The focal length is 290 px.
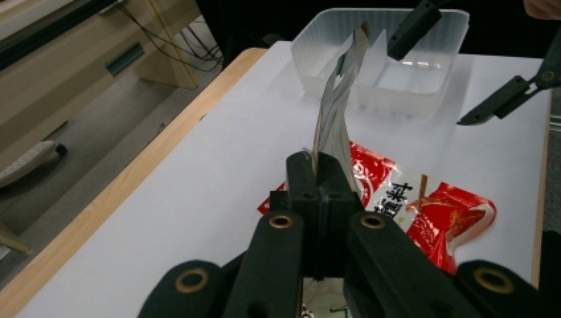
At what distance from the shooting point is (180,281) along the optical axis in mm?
55

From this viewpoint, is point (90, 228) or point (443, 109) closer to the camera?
point (443, 109)

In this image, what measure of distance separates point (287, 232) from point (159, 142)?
0.533 metres

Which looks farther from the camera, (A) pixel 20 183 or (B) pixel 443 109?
(A) pixel 20 183

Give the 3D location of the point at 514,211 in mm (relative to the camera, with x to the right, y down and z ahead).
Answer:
(247, 56, 300)

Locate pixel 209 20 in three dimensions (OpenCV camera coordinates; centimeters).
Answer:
(-33.7, -66.3, 137.4)

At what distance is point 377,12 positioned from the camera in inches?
18.36

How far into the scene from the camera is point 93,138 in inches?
65.16

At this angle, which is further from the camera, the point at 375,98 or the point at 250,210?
the point at 375,98

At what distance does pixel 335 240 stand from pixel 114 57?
1549mm

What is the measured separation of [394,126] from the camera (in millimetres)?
412

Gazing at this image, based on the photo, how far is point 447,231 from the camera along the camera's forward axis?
27.9 centimetres

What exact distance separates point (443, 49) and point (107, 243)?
0.585m

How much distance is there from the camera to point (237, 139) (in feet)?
1.549

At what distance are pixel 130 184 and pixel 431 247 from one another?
458 millimetres

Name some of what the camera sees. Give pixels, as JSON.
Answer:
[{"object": "pouch", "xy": [338, 113]}]

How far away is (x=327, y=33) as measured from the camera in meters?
0.524

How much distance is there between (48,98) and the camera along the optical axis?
3.785 ft
